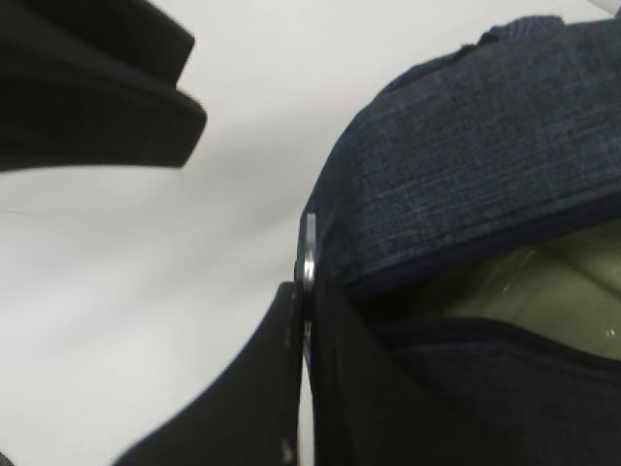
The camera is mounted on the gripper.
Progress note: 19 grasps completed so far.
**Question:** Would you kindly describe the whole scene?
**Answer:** A dark navy fabric item, open to show an olive-green interior, lies on a pale surface. Dark, angular parts that appear to belong to the gripper reach in from the left and the bottom. A small shiny tip is visible near the middle, by the edge of the fabric.

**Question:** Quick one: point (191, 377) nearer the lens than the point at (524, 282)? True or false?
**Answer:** False

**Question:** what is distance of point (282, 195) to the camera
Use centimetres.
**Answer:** Approximately 34.0 cm

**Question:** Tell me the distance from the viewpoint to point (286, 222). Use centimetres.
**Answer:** Approximately 32.6 cm

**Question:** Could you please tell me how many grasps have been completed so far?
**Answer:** So far, 19 grasps have been completed.

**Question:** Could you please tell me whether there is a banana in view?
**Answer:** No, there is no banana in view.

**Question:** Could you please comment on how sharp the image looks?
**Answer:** Somewhat soft and slightly blurry.

